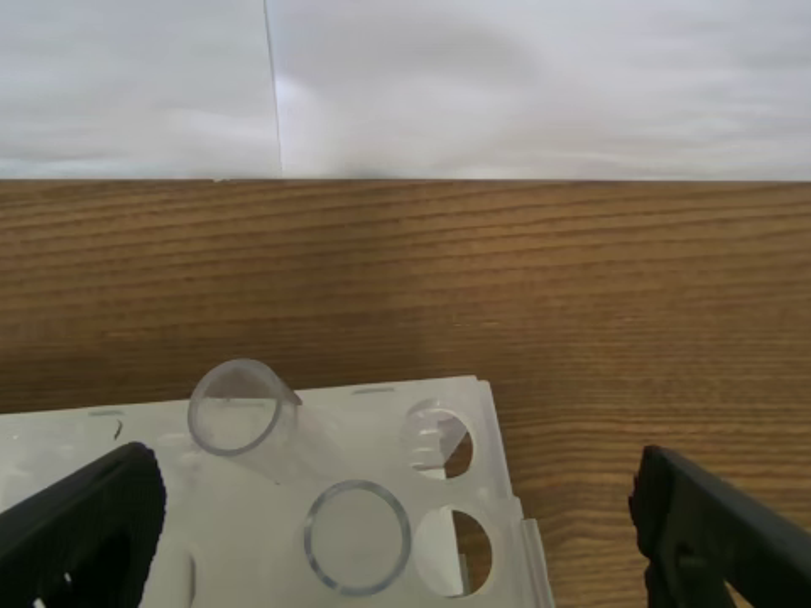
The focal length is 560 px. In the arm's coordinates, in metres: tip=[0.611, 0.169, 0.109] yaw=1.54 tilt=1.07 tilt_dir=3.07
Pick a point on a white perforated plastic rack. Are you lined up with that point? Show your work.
White perforated plastic rack: pixel (310, 526)
Going straight down, the gripper lands at: (387, 515)
Gap right in the image ≈ -0.017 m
Gap up in the image ≈ -0.003 m
Image right, in the arm's axes = (cos(yaw), sin(yaw)) = (cos(1.54), sin(1.54)) = (0.031, 1.000)
Image up, in the arm's axes = (-sin(yaw), cos(yaw)) = (-1.000, 0.031)
Move = gap right × image right + gap up × image up = -0.017 × (0.031, 1.000) + (-0.003) × (-1.000, 0.031) = (0.002, -0.017) m
Goal = tip + move = (0.611, 0.169) + (0.002, -0.017) = (0.613, 0.152) m
Distance to move = √(0.002² + (-0.017)²) = 0.017 m
Lined up (within 0.02 m)? 0.017 < 0.02, so yes
